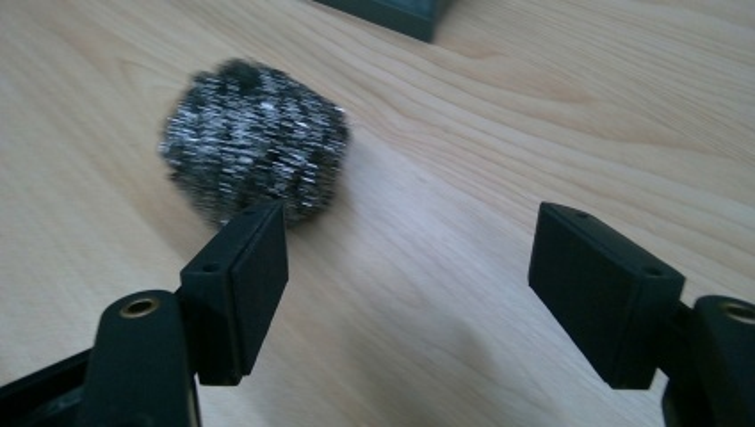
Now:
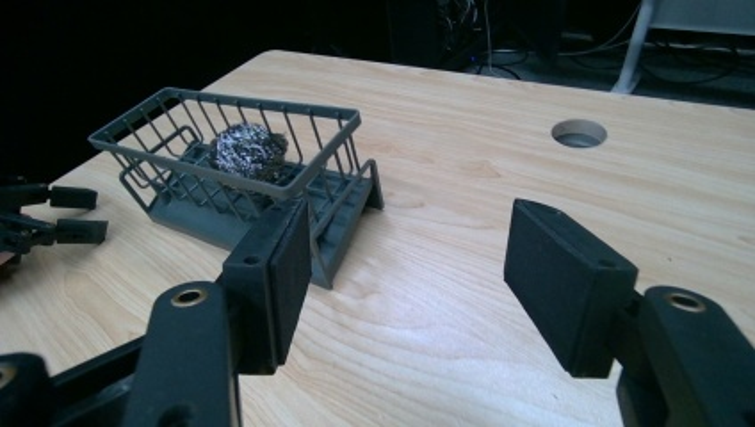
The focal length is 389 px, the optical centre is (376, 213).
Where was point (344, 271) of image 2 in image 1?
[449, 25]
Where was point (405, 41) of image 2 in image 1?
out of view
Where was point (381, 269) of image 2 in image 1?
[505, 30]
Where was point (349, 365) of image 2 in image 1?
[469, 132]
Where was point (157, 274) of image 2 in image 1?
[159, 0]
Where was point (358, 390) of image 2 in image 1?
[486, 162]
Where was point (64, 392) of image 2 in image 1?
on the gripper
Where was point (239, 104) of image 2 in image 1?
out of view
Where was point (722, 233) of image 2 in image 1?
out of view
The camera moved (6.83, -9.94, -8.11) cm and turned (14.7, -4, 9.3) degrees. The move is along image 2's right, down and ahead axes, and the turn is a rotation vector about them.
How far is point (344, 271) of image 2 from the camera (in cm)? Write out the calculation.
In image 1: (449, 25)
Lens distortion: small
Corrected for the turn = (449, 25) rotated by (-14.7, 4, -9.3) degrees = (448, 124)
Disparity in y = 124 - 271 = -147 px
Pixels from centre = 124 - 213 = -89 px
Depth = (focal length * move down - pixels from centre * move ahead) / disparity = (389 * (-9.94) - (-89) * (-8.11)) / (-147) = (-3866.66 - 721.79) / (-147) = -4588.45 / (-147) = 31.2 cm
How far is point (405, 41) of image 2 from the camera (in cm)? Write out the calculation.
In image 1: out of view, so can't triangulate
Depth by eye: about 157.0 cm
